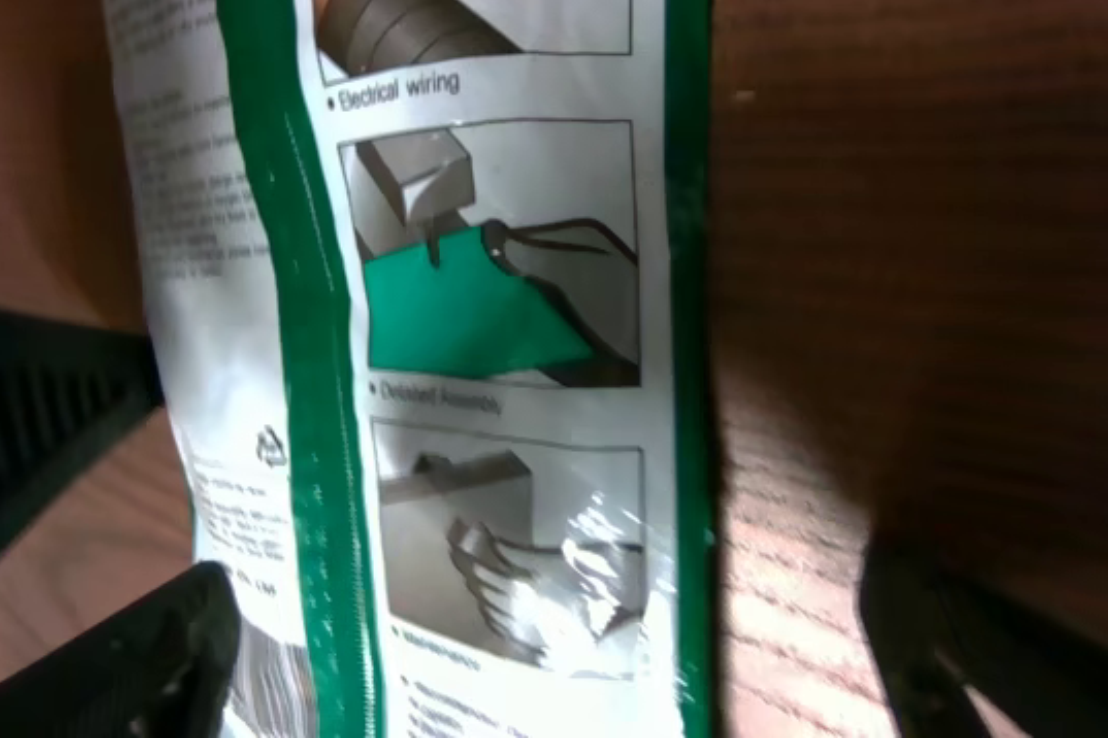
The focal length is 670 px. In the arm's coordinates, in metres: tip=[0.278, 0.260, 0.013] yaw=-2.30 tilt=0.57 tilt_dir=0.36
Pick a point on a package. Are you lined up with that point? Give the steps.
Package: pixel (417, 159)
Where the gripper would land: (595, 550)
Offset right in the image ≈ -0.032 m
Offset up in the image ≈ 0.066 m
Image right, in the arm's axes = (cos(yaw), sin(yaw)) = (cos(-2.30), sin(-2.30)) = (-0.666, -0.746)
Image up, in the arm's axes = (-sin(yaw), cos(yaw)) = (0.746, -0.666)
Move = offset right × image right + offset up × image up = -0.032 × (-0.666, -0.746) + 0.066 × (0.746, -0.666) = (0.071, -0.020) m
New position = tip + move = (0.278, 0.260) + (0.071, -0.020) = (0.349, 0.240) m
Distance to move = √(0.071² + (-0.020)²) = 0.074 m
Lined up (within 0.02 m)? 0.074 ≥ 0.02, so no
